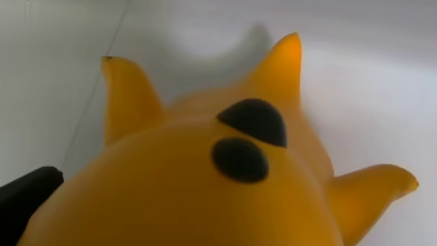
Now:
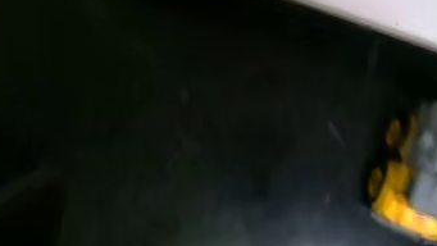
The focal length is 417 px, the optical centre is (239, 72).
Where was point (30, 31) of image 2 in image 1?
out of view
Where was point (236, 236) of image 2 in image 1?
out of view
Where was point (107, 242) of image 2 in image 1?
out of view
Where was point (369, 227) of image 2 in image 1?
out of view
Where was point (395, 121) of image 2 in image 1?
out of view
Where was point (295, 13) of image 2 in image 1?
out of view
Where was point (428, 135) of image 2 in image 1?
out of view
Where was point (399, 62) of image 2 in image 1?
out of view
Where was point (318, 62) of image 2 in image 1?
out of view
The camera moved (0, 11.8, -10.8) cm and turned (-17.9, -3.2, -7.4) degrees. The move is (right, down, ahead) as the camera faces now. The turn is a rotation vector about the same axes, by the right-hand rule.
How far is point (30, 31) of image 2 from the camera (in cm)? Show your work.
In image 1: out of view, so can't triangulate
Depth by eye ≈ 37.4 cm
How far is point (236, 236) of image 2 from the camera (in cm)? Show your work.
In image 1: out of view, so can't triangulate
Depth by eye ≈ 33.9 cm
